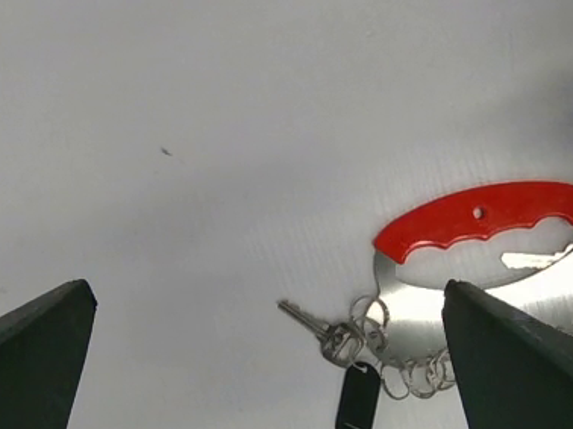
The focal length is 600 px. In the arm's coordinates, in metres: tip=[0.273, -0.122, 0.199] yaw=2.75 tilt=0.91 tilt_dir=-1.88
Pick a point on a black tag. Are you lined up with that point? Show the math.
Black tag: pixel (361, 385)
Where the gripper would land if lowered straight down: (307, 262)
Error right in the picture: about 0.030 m
Error up in the picture: about -0.069 m
Picture right, in the arm's axes = (cos(yaw), sin(yaw)) = (cos(2.75), sin(2.75)) = (-0.924, 0.382)
Picture up, in the arm's axes = (-sin(yaw), cos(yaw)) = (-0.382, -0.924)
Move = error right * picture right + error up * picture up = 0.030 * (-0.924, 0.382) + (-0.069) * (-0.382, -0.924) = (-0.001, 0.075) m
Goal = tip + move = (0.273, -0.122) + (-0.001, 0.075) = (0.272, -0.047) m
Length of the move = sqrt((-0.001)^2 + 0.075^2) = 0.075 m
Lined up (within 0.02 m)? 0.075 >= 0.02, so no
